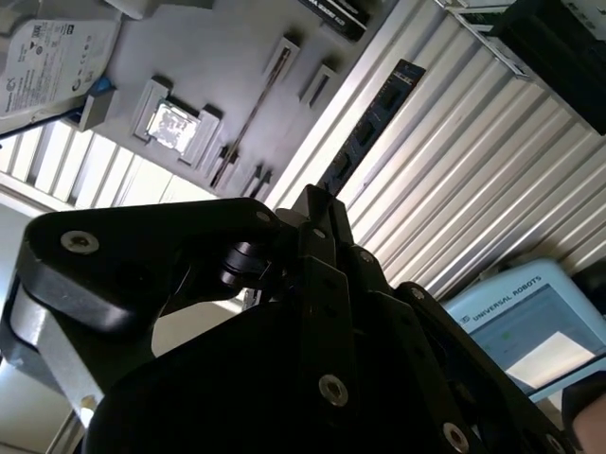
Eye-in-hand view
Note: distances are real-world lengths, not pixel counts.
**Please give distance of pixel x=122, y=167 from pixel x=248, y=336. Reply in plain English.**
It comes to 33.1 cm.

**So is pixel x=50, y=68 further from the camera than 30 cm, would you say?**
No

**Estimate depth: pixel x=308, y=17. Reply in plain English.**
Maybe 29.0 cm.

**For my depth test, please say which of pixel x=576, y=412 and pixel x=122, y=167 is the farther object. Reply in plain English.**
Pixel x=576, y=412 is the farther one.

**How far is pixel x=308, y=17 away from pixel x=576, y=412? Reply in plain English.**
My estimate is 84.3 cm.

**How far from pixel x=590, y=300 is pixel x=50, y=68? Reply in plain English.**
55.2 cm or so.

